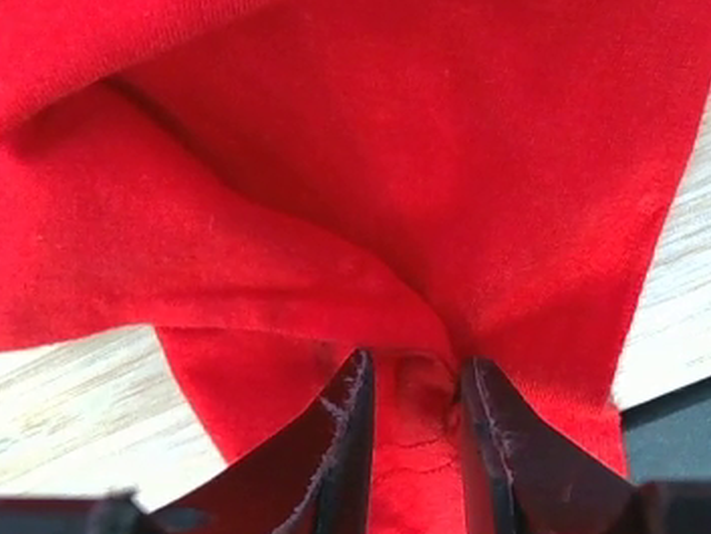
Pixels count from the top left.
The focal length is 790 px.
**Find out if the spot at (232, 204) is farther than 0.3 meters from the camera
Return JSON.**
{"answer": false}

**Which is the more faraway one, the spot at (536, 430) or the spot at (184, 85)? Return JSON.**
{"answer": "spot at (184, 85)"}

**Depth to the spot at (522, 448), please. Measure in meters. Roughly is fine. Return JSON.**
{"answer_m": 0.10}

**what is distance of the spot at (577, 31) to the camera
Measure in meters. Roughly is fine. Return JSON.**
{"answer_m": 0.12}

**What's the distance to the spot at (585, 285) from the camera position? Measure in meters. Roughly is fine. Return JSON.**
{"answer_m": 0.14}

